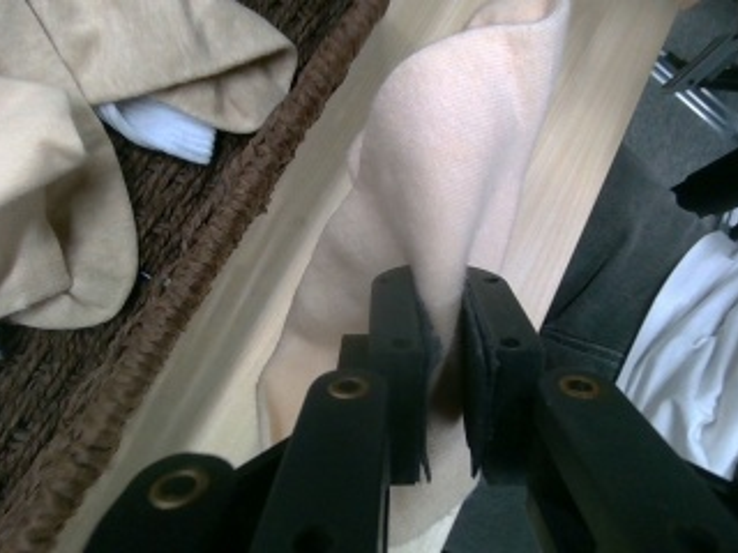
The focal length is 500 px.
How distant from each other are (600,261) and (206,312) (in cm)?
30.4

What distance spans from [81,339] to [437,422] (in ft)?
0.569

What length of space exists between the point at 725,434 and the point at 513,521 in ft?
0.501

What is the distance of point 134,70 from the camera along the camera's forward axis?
0.207 meters

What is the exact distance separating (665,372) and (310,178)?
0.943 feet

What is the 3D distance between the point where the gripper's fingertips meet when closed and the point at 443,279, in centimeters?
1.7

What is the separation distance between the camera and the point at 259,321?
0.788 feet

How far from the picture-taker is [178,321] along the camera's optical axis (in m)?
0.127

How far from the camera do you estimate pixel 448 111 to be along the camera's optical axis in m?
0.089

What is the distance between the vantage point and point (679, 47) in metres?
1.110

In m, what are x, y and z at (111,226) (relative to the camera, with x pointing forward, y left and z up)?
(0.213, 0.107, 0.021)

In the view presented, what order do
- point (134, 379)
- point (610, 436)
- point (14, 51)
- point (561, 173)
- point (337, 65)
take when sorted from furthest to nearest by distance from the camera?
1. point (561, 173)
2. point (14, 51)
3. point (337, 65)
4. point (134, 379)
5. point (610, 436)

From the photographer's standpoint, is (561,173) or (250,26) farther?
(561,173)

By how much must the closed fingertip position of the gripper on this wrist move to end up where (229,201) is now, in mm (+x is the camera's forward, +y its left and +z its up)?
(20, 51, 27)

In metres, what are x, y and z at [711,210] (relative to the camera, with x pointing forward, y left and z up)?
(0.512, -0.362, 0.070)

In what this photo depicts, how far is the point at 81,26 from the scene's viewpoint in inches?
8.11

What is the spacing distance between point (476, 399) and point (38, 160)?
6.51 inches

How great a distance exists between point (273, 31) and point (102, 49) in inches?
2.76

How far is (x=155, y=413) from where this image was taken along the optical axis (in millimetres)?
223

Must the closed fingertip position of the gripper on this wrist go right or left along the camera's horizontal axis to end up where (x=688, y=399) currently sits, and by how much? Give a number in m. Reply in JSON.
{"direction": "right", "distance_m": 0.198}

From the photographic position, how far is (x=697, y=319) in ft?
1.187

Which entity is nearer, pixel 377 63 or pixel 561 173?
pixel 377 63

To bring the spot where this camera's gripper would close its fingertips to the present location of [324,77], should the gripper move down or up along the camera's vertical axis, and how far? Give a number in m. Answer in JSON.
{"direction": "up", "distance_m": 0.063}

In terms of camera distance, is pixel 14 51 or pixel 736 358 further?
pixel 736 358

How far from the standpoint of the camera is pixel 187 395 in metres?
0.228

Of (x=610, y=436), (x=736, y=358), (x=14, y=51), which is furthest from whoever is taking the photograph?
(x=736, y=358)

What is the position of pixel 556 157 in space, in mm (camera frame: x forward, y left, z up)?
(303, -116, 73)
